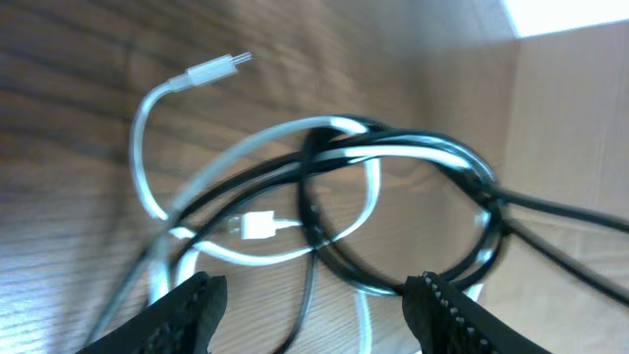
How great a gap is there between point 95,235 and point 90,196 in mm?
16

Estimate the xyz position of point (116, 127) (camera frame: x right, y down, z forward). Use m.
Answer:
(-0.082, -0.020, 0.129)

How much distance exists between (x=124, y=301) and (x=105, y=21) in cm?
11.6

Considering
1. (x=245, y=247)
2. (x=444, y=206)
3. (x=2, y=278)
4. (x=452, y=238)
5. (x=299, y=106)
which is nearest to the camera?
(x=2, y=278)

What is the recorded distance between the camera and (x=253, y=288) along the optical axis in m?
0.195

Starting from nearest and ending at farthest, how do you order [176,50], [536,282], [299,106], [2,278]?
1. [2,278]
2. [176,50]
3. [299,106]
4. [536,282]

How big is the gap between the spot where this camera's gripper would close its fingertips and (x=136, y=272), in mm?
93

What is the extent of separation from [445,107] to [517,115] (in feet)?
1.345

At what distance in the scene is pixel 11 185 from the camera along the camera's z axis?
4.21 inches

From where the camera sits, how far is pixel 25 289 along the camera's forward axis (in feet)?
0.371

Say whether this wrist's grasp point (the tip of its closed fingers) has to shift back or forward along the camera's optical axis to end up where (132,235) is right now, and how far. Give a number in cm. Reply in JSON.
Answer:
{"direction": "forward", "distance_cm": 4.3}

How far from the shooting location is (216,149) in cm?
16.5

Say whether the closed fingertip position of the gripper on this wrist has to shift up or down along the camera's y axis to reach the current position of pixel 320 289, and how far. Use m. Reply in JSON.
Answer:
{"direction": "down", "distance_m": 0.054}

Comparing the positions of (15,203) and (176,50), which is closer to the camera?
(15,203)

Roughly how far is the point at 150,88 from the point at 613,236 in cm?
79.9

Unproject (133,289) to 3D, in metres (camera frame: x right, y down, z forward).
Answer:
(-0.082, 0.050, 0.141)

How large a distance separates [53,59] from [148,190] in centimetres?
5.9

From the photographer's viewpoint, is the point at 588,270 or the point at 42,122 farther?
the point at 588,270

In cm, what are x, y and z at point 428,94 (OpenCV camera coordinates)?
(12.6, -9.4, 36.1)

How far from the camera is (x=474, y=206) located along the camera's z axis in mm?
575

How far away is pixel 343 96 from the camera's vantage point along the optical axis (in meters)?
0.242

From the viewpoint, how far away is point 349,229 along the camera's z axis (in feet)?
0.887

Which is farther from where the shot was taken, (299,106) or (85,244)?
(299,106)

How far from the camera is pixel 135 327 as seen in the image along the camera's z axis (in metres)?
0.062

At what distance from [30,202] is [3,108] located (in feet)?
0.106

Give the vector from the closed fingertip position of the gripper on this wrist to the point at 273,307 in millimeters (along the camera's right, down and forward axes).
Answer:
(-28, 53, 117)

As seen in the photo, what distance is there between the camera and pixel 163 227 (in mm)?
149
